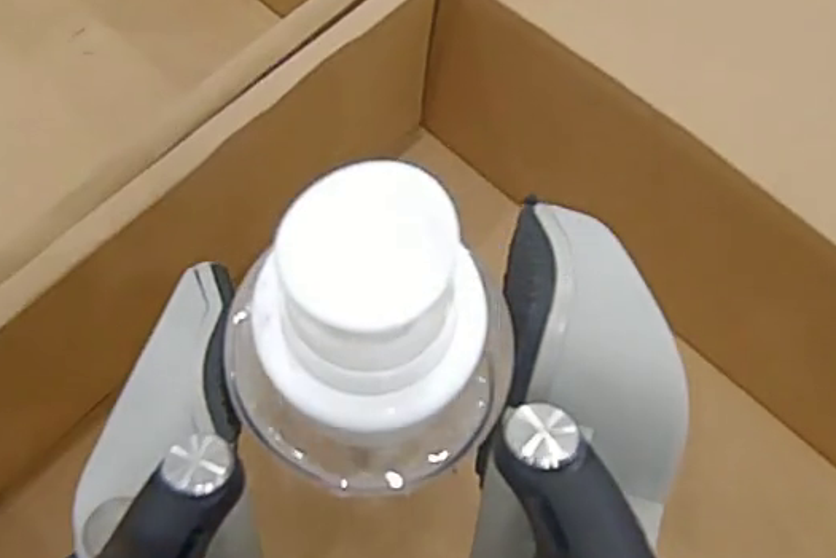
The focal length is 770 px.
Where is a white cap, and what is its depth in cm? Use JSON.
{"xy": [368, 297], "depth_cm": 8.5}
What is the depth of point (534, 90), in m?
0.206
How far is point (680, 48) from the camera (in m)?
0.201
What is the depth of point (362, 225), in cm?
8.8
